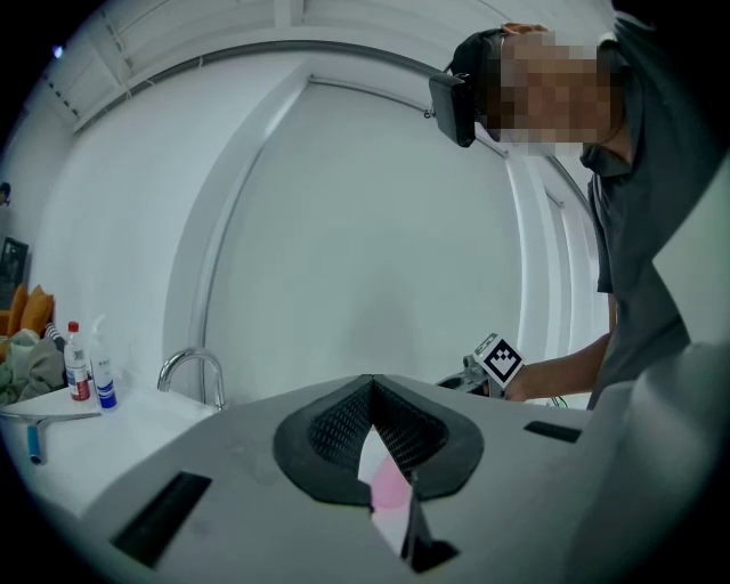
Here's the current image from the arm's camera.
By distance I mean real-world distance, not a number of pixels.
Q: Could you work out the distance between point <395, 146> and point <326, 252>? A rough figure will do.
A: 0.67 m.
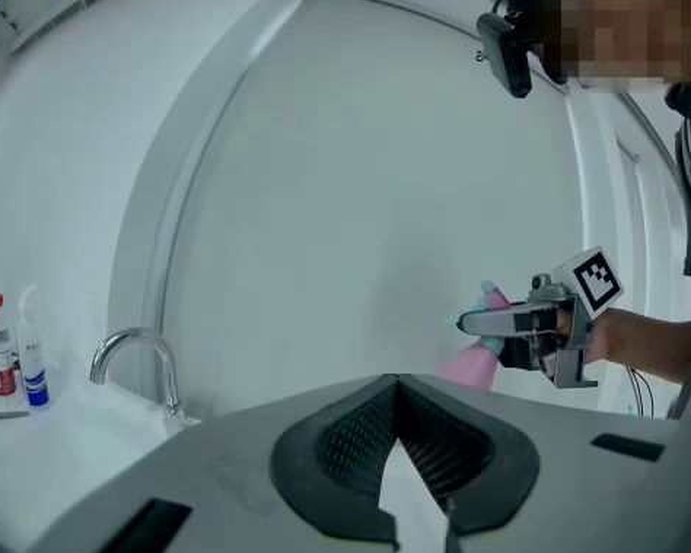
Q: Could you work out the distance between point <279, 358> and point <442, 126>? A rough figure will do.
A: 0.89 m.
